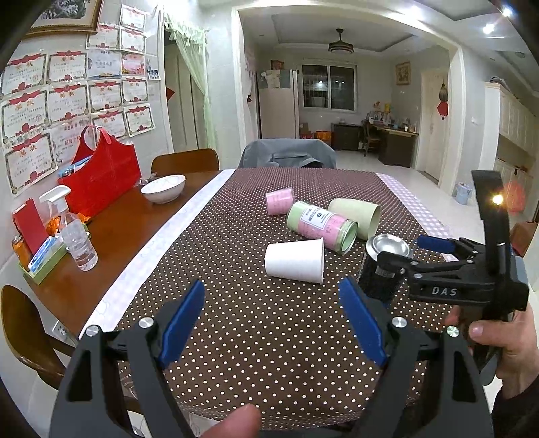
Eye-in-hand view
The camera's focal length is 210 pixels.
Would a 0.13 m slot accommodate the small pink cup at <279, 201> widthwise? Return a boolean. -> True
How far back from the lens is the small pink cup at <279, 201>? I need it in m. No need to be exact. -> 0.48 m
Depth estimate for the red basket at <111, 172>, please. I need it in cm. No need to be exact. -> 67 cm
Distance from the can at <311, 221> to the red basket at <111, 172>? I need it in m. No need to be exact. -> 0.83 m
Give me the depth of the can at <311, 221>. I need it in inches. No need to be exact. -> 15 in
